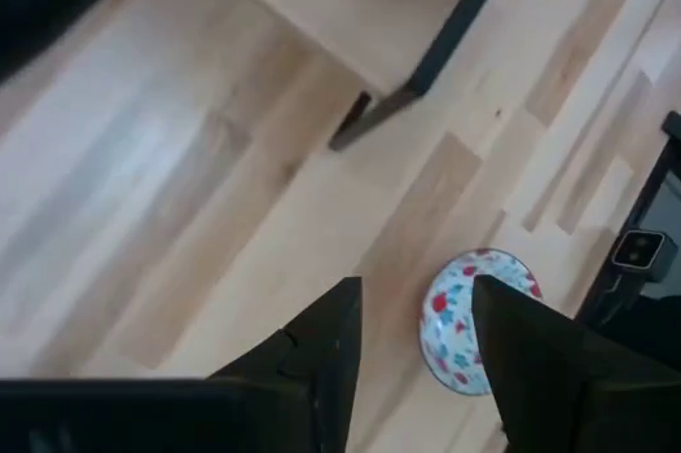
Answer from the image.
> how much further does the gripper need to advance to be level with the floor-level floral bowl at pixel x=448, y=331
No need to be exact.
20 centimeters.
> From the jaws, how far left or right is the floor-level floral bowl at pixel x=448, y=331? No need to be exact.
4 centimeters right.
